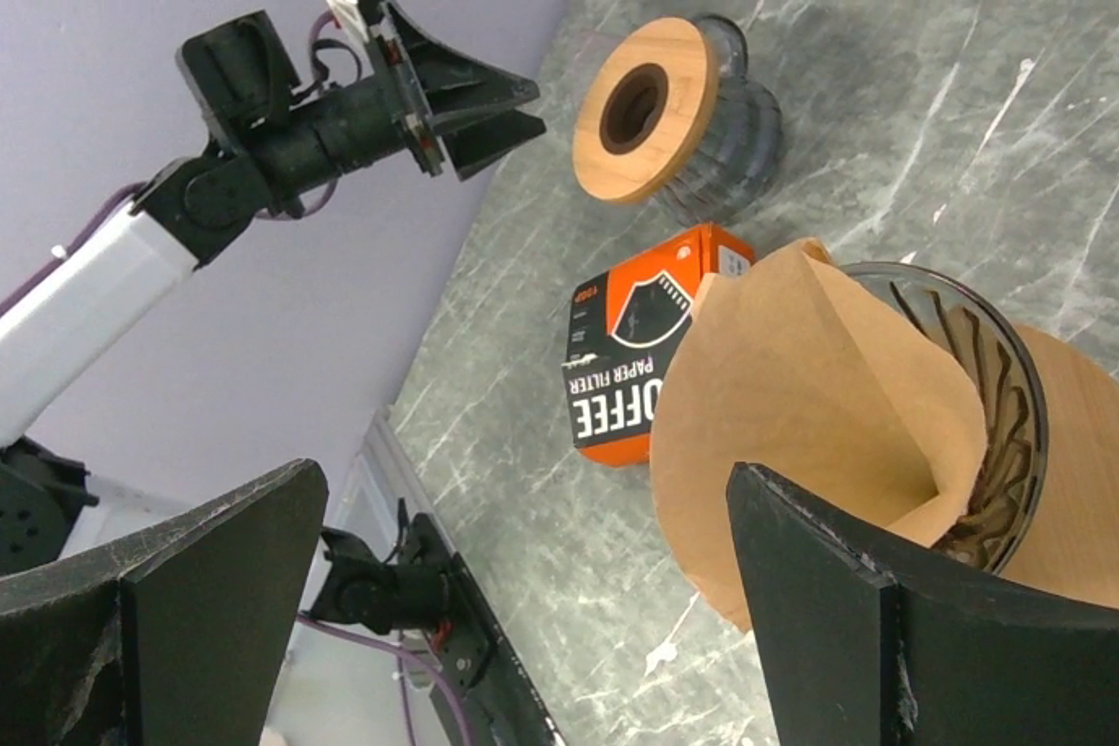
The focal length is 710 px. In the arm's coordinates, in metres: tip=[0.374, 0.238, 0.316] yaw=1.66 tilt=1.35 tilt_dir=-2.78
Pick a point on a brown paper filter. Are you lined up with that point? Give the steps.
Brown paper filter: pixel (816, 390)
Going straight down, the gripper lands at: (1041, 565)
Offset right in the picture ≈ -0.001 m
Offset up in the picture ≈ 0.046 m
Picture right, in the arm's axes = (cos(yaw), sin(yaw)) = (cos(1.66), sin(1.66)) = (-0.089, 0.996)
Picture up, in the arm's axes = (-sin(yaw), cos(yaw)) = (-0.996, -0.089)
Move = offset right × picture right + offset up × picture up = -0.001 × (-0.089, 0.996) + 0.046 × (-0.996, -0.089) = (-0.046, -0.005) m
Goal = tip + move = (0.374, 0.238) + (-0.046, -0.005) = (0.328, 0.233) m
Distance to move = √((-0.046)² + (-0.005)²) = 0.046 m
Lined up (within 0.02 m)? 0.046 ≥ 0.02, so no
